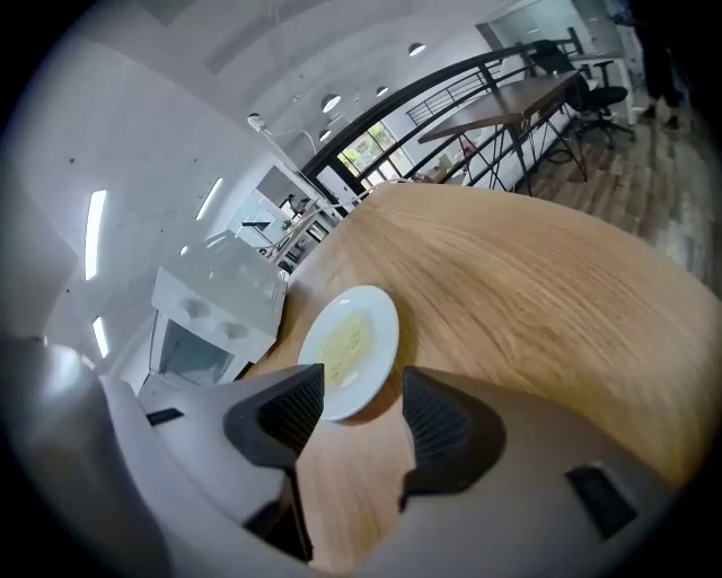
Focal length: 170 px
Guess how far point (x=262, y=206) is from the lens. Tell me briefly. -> 4.197 meters.
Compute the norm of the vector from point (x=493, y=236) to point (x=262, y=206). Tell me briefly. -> Approximately 5.515 meters.
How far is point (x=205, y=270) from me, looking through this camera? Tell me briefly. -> About 0.258 meters.
